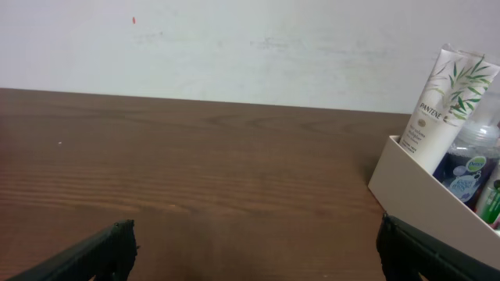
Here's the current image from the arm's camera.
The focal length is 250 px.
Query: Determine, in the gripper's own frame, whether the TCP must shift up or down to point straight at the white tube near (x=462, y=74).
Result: Up
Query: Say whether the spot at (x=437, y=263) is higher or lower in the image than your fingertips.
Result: Lower
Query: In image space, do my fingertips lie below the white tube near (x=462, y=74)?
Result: Yes
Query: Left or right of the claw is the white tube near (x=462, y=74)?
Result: Right
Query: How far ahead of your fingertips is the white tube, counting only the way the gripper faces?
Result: 19.1 centimetres
